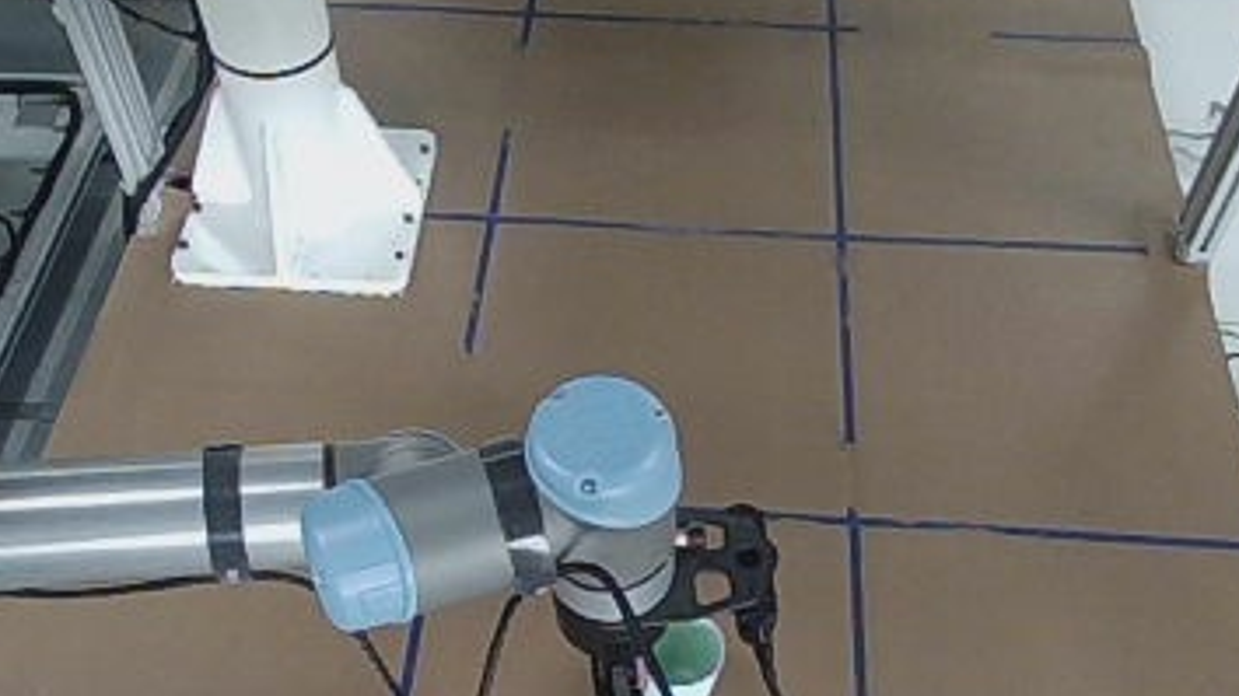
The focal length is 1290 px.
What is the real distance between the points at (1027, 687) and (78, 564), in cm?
78.8
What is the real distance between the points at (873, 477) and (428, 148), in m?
0.68
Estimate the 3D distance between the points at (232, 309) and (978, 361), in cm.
79.9
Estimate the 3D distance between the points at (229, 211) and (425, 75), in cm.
34.1
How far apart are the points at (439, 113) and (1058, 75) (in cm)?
78.5
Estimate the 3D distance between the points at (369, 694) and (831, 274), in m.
0.70
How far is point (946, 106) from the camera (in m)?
1.61
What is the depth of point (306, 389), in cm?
133.6
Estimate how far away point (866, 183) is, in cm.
152.4
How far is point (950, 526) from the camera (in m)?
1.24
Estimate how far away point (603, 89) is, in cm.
162.8
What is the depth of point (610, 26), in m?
1.70
